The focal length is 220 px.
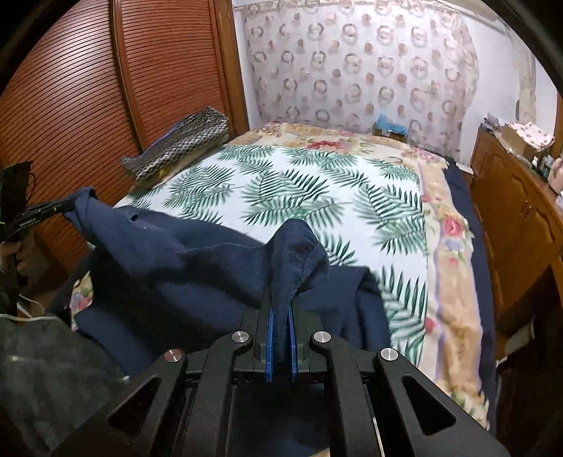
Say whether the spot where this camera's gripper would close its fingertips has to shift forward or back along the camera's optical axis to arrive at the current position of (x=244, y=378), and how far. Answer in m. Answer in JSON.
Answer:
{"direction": "back", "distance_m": 0.072}

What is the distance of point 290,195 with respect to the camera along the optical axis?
36.8cm

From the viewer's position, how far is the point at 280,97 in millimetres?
1942

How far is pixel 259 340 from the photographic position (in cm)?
6.8

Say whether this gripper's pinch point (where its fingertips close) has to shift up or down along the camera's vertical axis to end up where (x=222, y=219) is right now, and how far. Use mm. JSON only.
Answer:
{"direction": "up", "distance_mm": 67}

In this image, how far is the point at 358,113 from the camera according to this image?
5.670 feet

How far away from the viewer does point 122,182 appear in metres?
0.800

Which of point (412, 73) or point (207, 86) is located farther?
point (412, 73)

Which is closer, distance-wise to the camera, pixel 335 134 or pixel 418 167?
pixel 418 167

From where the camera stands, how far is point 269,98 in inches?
79.08

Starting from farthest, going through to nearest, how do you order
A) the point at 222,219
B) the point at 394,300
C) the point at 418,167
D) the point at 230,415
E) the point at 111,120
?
the point at 418,167, the point at 111,120, the point at 222,219, the point at 394,300, the point at 230,415

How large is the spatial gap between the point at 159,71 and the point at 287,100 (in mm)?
1529

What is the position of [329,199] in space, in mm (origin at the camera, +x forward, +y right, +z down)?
(353, 80, -65)

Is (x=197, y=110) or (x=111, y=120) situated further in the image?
(x=197, y=110)

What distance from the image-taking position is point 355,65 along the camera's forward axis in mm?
1415

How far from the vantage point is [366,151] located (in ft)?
3.673

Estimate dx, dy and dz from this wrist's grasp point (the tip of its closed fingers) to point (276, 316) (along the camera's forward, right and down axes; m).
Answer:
(-0.045, -0.003, -0.005)

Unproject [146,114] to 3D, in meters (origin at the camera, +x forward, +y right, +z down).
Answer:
(0.769, -0.645, -0.593)

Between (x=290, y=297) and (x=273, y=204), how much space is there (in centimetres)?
27.6

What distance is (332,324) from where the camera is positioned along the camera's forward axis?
4.47 inches

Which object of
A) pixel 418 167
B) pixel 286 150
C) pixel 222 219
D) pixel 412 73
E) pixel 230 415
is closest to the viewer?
pixel 230 415

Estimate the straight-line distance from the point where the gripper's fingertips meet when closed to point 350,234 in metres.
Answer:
0.193

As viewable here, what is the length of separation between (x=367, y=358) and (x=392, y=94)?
2163 millimetres

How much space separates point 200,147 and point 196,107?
81.0 cm

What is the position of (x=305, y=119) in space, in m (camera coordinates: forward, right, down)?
(2.014, 0.255, -1.238)

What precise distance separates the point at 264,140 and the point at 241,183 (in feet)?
3.281

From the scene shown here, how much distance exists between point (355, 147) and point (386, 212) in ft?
3.363
